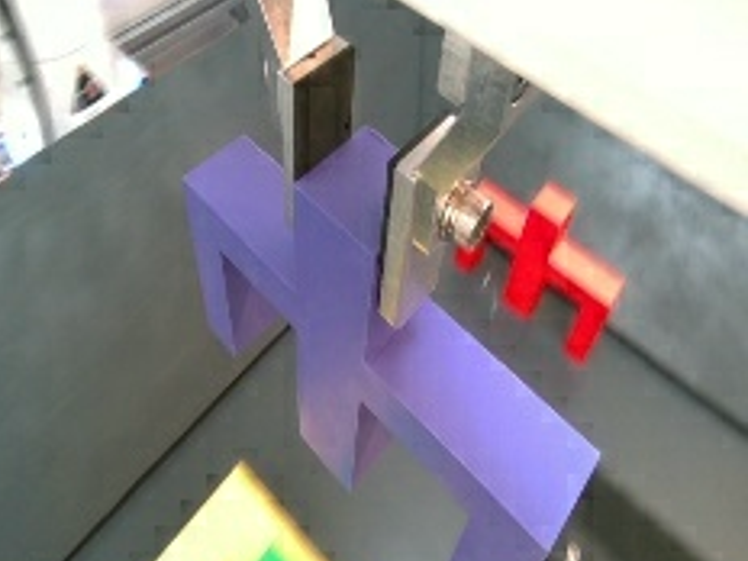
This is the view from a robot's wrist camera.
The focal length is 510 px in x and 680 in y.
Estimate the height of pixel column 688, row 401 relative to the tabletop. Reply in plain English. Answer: It's 0 inches up.
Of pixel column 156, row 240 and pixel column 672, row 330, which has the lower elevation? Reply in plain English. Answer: Pixel column 672, row 330 is lower.
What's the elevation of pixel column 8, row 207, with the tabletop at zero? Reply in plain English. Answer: Its height is 6 inches.
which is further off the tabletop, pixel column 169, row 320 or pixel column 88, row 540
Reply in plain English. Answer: It's pixel column 169, row 320.
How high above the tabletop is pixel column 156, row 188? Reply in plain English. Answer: Its height is 5 inches.
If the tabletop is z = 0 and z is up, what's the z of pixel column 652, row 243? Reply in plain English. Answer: Its height is 2 inches.
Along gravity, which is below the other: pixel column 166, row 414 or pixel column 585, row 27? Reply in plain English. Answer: Pixel column 166, row 414 is lower.
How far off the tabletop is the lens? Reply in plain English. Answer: It's 16 inches up.
